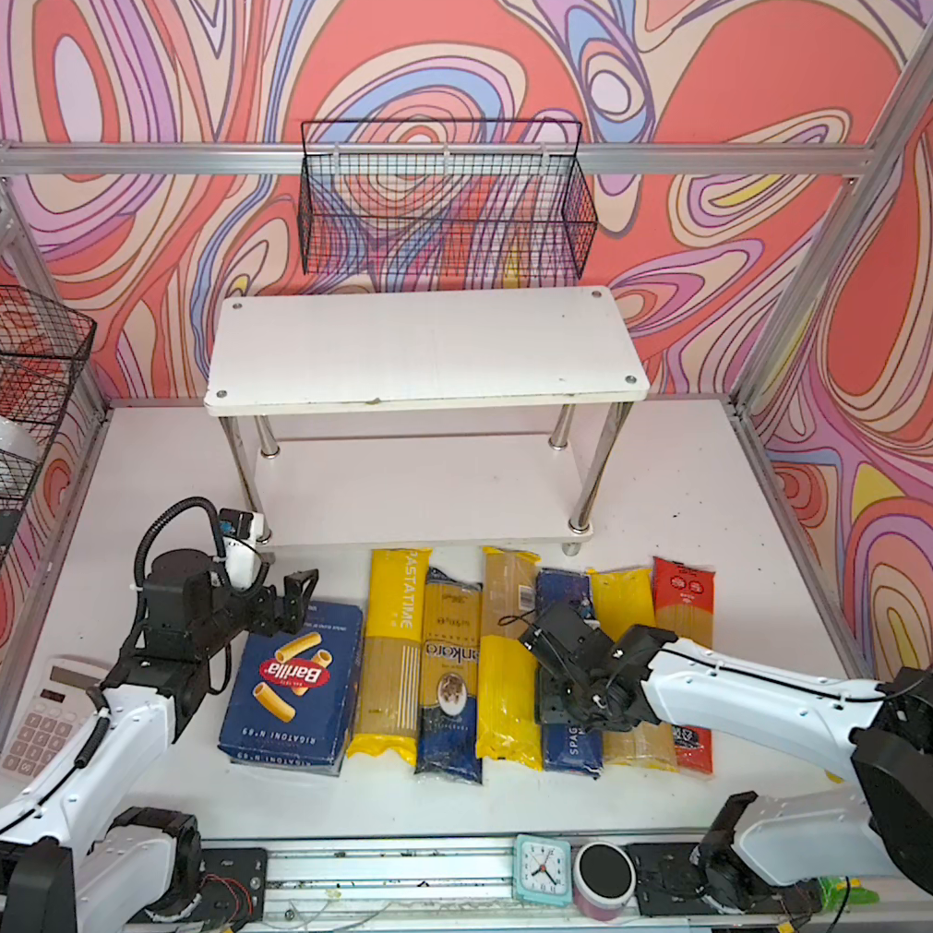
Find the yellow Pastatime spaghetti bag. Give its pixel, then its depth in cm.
(391, 664), 89.2 cm
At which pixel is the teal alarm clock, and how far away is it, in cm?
(542, 864), 74.7 cm
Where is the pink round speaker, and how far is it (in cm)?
(604, 874), 71.0 cm
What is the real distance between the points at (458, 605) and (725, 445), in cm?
60.8
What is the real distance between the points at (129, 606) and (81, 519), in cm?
47.8
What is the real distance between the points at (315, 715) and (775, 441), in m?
0.93
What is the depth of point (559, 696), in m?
0.79
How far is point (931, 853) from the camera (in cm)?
43.1
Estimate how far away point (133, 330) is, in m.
1.15
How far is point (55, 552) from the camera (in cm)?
107.9
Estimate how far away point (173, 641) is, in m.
0.66
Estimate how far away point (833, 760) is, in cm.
47.8
